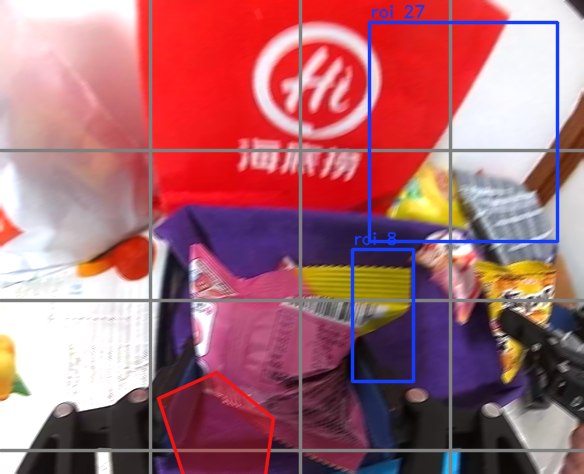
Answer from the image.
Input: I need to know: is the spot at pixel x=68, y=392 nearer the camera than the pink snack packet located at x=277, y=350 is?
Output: Nope
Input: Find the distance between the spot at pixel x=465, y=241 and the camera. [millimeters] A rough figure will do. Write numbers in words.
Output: Two hundred forty-one millimetres
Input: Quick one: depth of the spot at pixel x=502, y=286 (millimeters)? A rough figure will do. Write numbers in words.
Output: One hundred forty-six millimetres
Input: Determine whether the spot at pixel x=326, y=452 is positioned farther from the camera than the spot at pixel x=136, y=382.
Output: Nope
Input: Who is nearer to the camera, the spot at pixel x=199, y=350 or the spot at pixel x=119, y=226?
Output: The spot at pixel x=199, y=350
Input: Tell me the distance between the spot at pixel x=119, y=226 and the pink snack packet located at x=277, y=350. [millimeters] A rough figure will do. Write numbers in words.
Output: Two hundred two millimetres
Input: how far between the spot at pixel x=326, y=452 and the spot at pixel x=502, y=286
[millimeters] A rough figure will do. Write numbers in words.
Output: One hundred fifty-five millimetres
